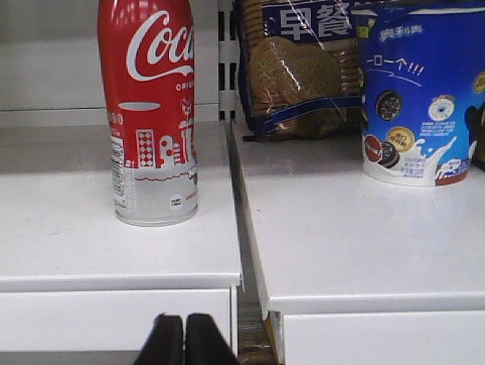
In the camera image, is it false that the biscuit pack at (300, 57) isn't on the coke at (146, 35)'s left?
No.
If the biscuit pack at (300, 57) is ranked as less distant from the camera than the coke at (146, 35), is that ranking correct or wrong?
Wrong.
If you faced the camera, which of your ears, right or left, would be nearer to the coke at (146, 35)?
Right.
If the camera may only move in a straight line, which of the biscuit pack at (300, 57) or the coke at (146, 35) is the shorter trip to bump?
The coke.
